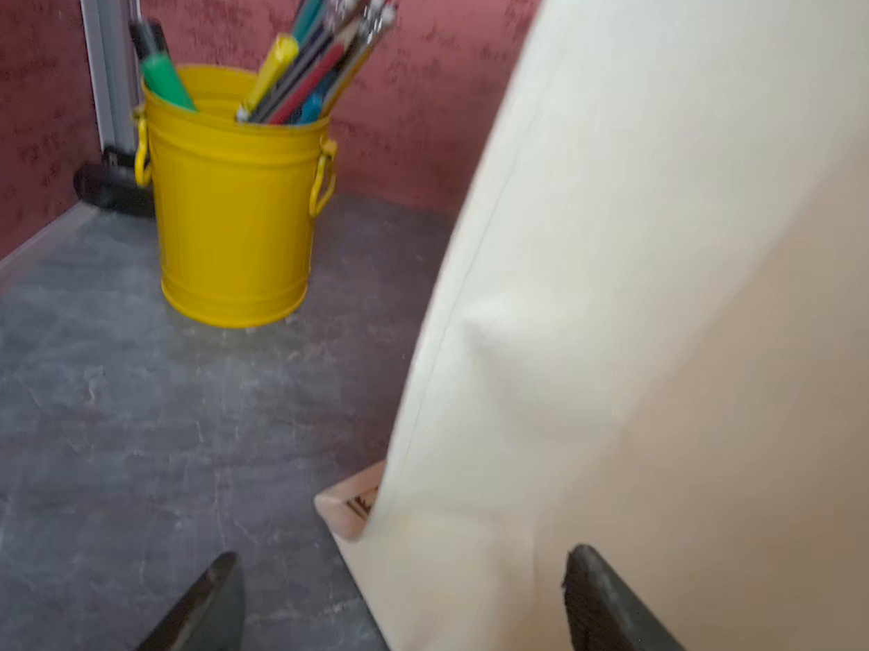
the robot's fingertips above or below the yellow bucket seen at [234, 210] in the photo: Below.
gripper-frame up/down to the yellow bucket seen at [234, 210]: 0.020 m up.
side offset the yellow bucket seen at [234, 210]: 0.089 m to the left.
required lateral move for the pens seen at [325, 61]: Left.
